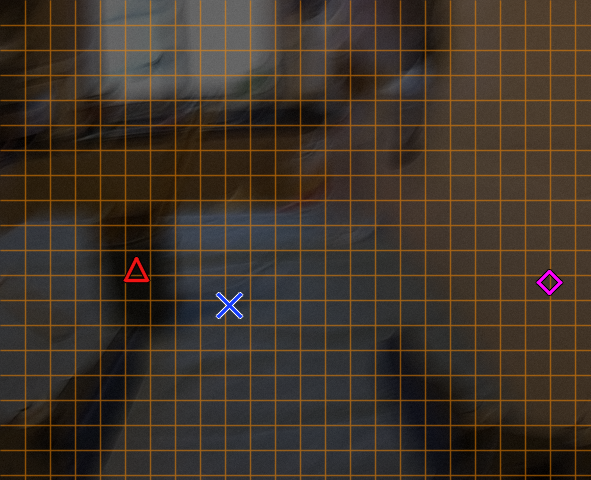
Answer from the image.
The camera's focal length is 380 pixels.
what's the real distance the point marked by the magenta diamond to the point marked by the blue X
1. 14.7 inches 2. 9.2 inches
1
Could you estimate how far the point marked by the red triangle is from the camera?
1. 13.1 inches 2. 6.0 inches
1
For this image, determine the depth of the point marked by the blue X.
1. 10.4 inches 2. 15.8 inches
2
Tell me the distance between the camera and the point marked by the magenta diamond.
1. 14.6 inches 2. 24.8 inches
1
